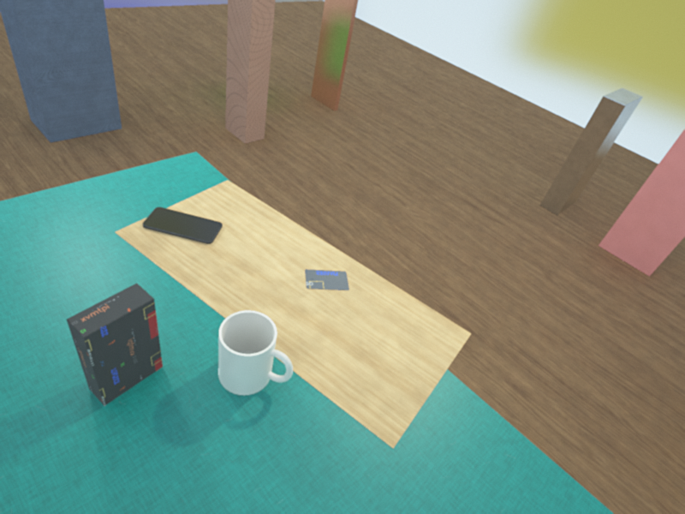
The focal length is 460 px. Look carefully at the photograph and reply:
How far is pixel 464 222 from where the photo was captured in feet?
9.402

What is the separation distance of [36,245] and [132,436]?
44.1cm

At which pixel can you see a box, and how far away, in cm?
[117,342], 59.4 cm

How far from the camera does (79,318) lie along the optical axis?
1.837 ft

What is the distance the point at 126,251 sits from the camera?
0.871 m

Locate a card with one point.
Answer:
(326,279)

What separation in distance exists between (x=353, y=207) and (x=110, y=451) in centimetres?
225.4

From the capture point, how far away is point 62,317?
2.423ft

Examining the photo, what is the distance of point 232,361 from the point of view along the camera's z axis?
0.644 meters

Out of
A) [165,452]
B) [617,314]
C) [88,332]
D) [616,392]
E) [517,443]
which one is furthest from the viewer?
[617,314]

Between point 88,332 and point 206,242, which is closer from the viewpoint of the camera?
point 88,332

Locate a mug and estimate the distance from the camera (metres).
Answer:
(248, 340), 0.734 metres

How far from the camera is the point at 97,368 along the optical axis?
1.936ft

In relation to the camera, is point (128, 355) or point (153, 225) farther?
point (153, 225)

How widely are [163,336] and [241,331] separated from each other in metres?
0.139

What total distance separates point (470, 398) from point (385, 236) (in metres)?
1.868

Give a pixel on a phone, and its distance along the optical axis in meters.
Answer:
(182, 225), 0.940 meters

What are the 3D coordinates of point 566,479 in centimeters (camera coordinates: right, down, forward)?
(34.0, 33.7, 69.4)

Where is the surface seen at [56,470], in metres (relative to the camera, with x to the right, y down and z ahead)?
(-0.359, 0.268, 0.574)

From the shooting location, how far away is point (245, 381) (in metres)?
0.673

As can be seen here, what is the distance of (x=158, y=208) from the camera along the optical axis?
966 millimetres
